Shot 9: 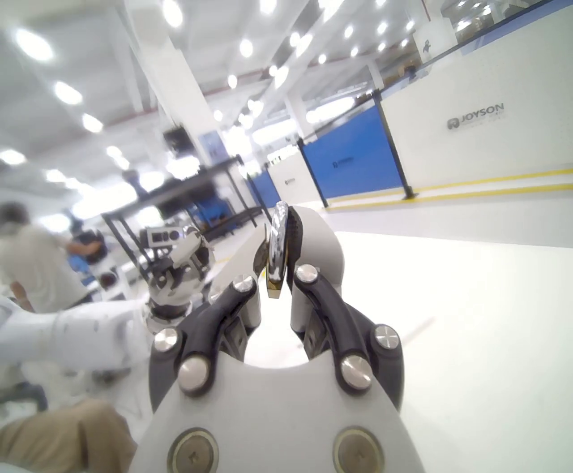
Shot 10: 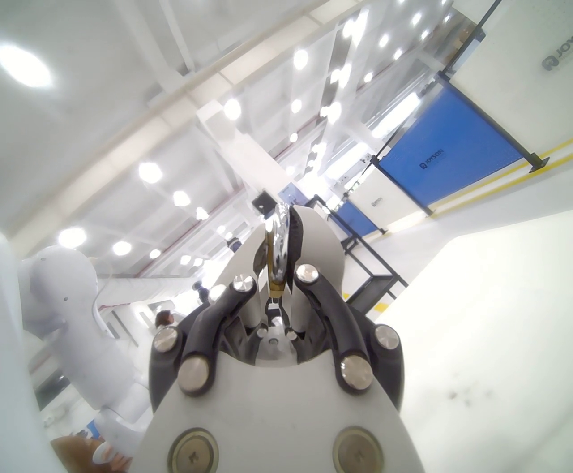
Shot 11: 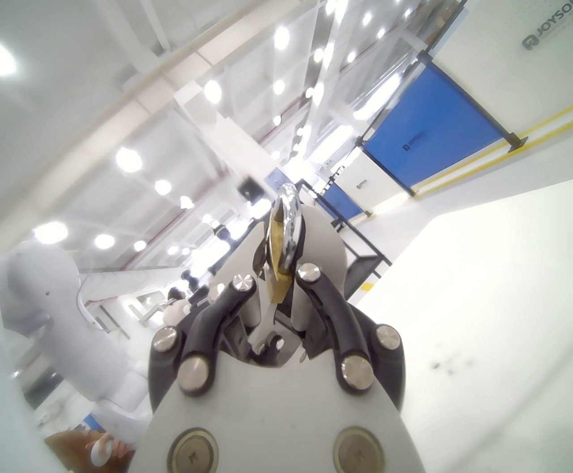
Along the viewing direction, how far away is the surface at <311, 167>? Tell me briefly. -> Depth: 18.3 ft.
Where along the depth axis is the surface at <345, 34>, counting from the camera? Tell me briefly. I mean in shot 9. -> Approximately 13.2 ft.
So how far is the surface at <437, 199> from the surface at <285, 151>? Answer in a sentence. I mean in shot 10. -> The distance is about 10.0 ft.
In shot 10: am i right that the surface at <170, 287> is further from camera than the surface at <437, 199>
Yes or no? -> Yes
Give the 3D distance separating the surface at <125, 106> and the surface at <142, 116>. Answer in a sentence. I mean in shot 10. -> It comes to 0.6 ft.
